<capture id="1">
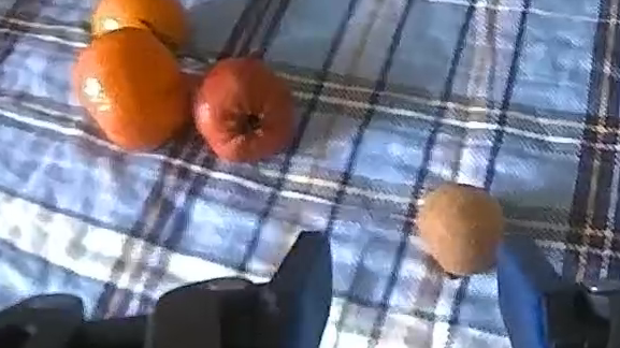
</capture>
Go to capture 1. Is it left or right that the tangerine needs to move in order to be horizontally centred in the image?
right
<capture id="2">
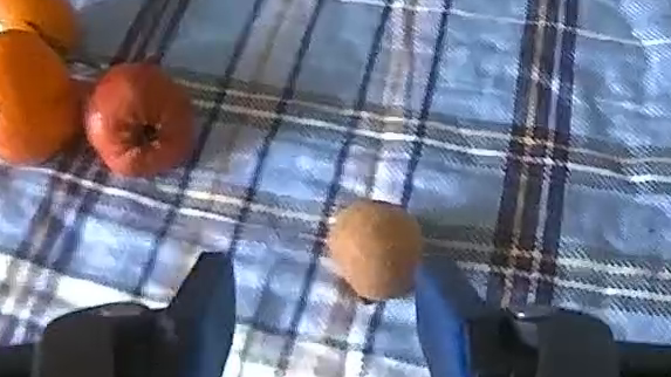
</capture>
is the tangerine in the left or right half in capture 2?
left
